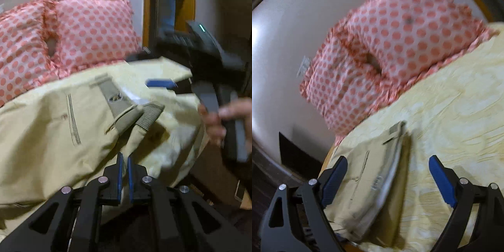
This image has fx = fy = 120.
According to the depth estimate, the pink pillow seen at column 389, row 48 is 12.6 inches from the camera.
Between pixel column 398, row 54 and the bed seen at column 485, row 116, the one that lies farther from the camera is pixel column 398, row 54.
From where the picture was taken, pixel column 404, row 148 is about 7.7 inches away.
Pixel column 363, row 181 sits 7.5 inches from the camera.
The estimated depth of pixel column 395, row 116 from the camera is 12.5 inches.
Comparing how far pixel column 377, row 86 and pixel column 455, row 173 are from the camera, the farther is pixel column 377, row 86.
